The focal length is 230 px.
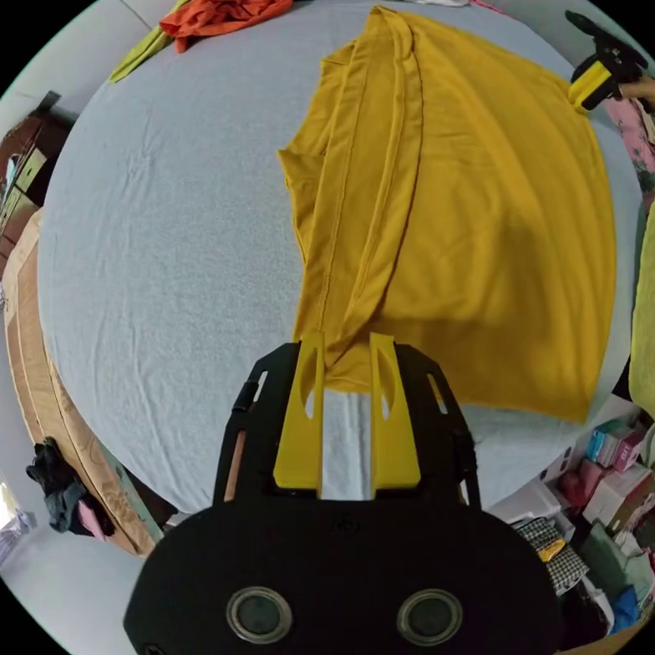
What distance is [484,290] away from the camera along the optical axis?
212 millimetres

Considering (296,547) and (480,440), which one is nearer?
(296,547)

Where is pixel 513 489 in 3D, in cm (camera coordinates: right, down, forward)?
(28.8, 25.1, 23.7)

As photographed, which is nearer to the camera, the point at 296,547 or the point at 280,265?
the point at 296,547

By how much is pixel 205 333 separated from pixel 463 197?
335mm

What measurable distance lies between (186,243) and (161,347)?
5.54 inches

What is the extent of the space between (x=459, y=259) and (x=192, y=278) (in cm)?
30.6

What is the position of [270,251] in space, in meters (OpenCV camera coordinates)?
(-0.063, -0.084, 0.248)

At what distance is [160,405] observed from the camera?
29.0 centimetres

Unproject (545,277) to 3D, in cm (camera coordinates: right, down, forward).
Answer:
(25.6, -6.5, 19.9)

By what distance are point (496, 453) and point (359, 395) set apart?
8.47 inches

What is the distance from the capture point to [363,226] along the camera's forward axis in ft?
0.740

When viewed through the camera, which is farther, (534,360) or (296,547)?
(534,360)

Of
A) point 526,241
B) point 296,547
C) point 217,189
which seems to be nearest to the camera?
point 296,547

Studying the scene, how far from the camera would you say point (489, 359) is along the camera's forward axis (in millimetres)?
216

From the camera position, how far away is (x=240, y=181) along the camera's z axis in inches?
9.65

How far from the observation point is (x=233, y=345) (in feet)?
0.867

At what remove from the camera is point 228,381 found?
0.270 meters

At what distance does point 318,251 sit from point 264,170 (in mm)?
130

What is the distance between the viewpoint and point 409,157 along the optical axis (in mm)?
211

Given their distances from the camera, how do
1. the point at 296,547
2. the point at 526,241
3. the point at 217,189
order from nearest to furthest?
the point at 296,547 → the point at 526,241 → the point at 217,189

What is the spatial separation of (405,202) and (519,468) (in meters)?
0.395

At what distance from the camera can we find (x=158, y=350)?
0.280m
